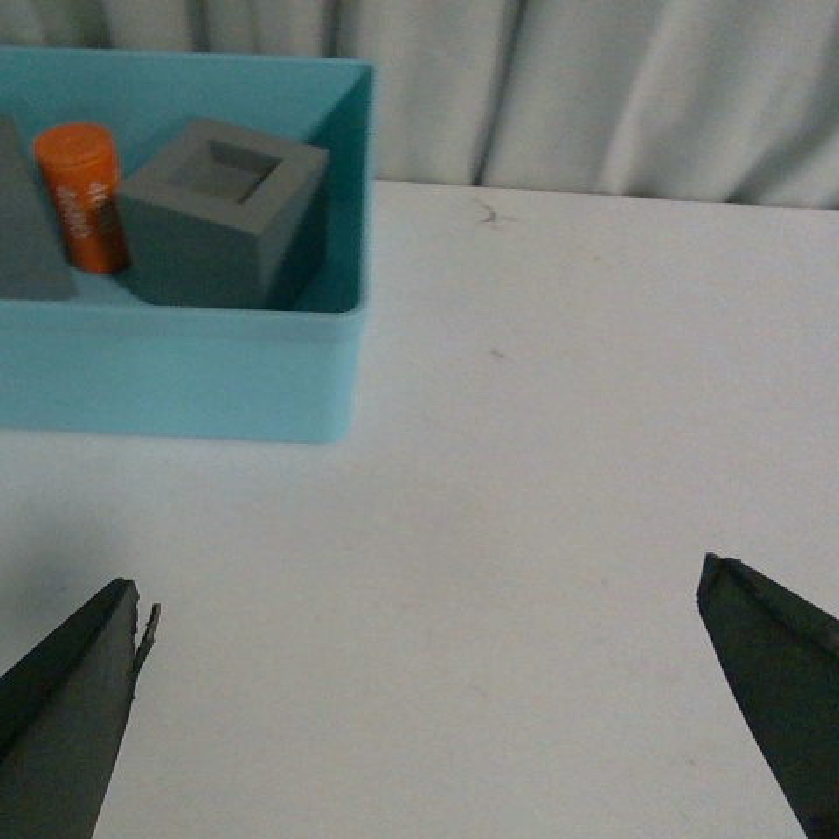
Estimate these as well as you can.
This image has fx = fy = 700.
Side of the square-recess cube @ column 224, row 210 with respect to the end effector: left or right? Left.
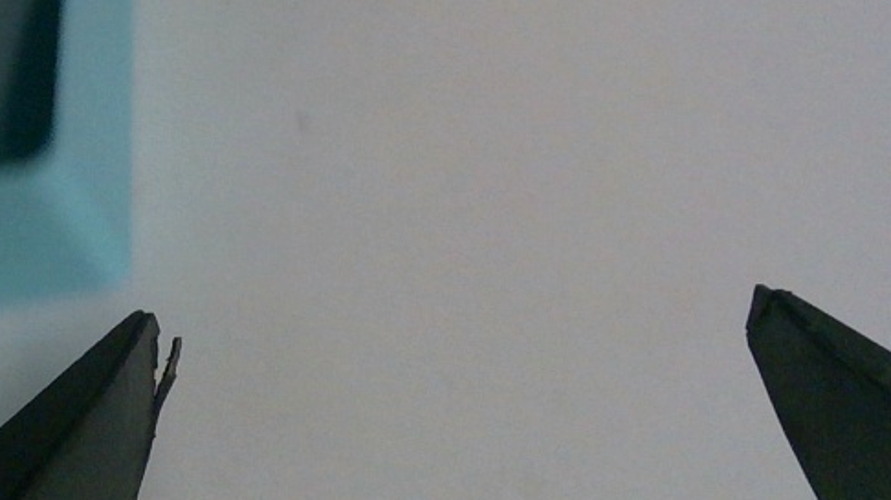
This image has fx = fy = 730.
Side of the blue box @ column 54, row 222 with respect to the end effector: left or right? Left.
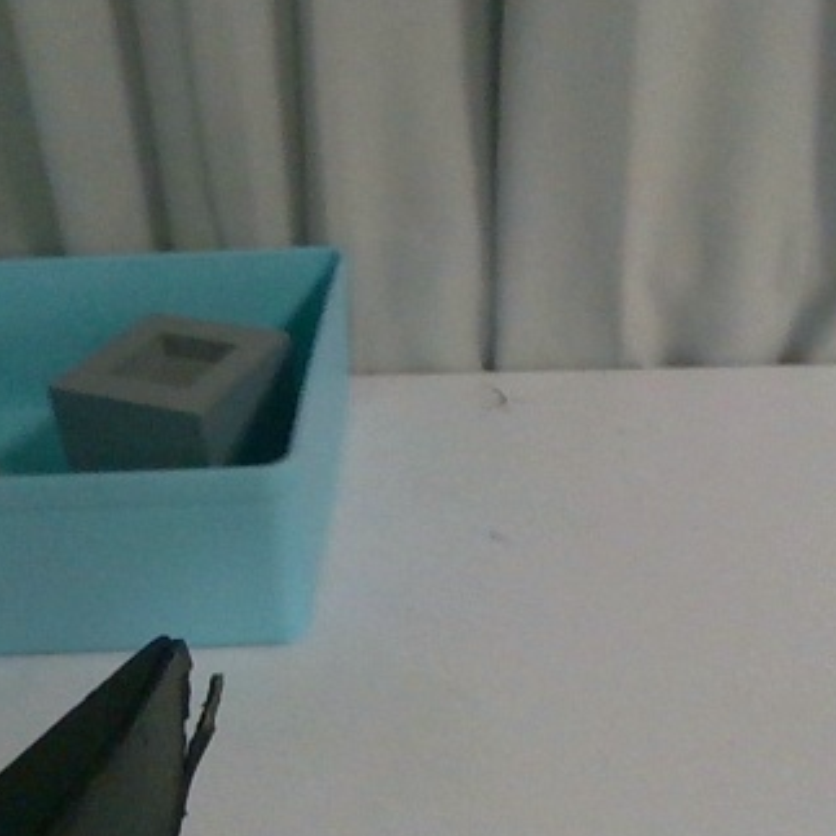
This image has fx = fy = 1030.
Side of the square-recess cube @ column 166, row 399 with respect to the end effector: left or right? Left.
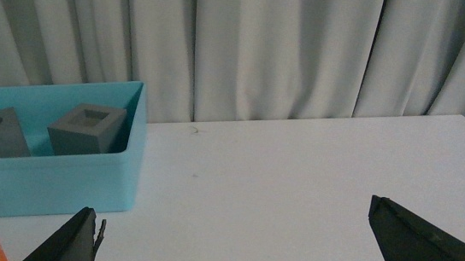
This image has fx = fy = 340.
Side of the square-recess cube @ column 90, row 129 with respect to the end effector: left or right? Left.
